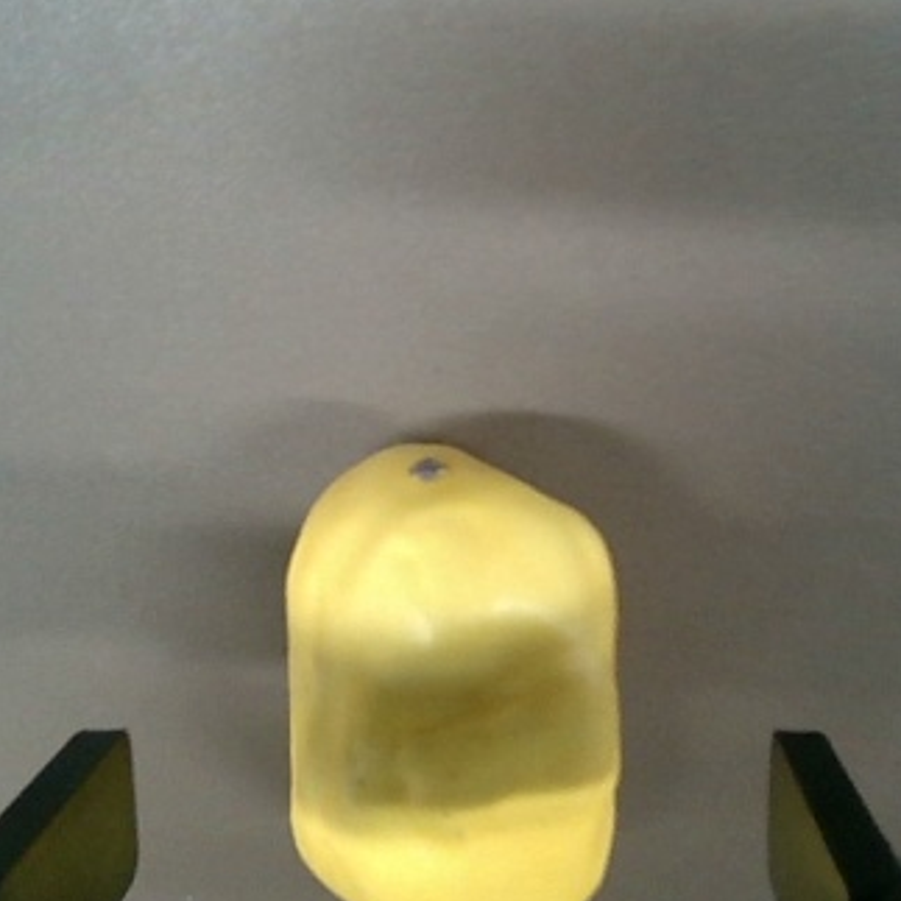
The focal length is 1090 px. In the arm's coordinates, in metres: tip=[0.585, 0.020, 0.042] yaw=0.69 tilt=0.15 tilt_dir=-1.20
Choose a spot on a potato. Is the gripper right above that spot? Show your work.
Potato: pixel (456, 698)
Where the gripper would land: (453, 802)
Error right in the picture: about 0.002 m
Error up in the picture: about 0.021 m
Picture right, in the arm's axes = (cos(yaw), sin(yaw)) = (cos(0.69), sin(0.69)) = (0.771, 0.637)
Picture up, in the arm's axes = (-sin(yaw), cos(yaw)) = (-0.637, 0.771)
Move = error right * picture right + error up * picture up = 0.002 * (0.771, 0.637) + 0.021 * (-0.637, 0.771) = (-0.012, 0.017) m
New position = tip + move = (0.585, 0.020) + (-0.012, 0.017) = (0.573, 0.037) m
Distance to move = sqrt((-0.012)^2 + 0.017^2) = 0.021 m
Lined up (within 0.02 m)? 0.021 >= 0.02, so no
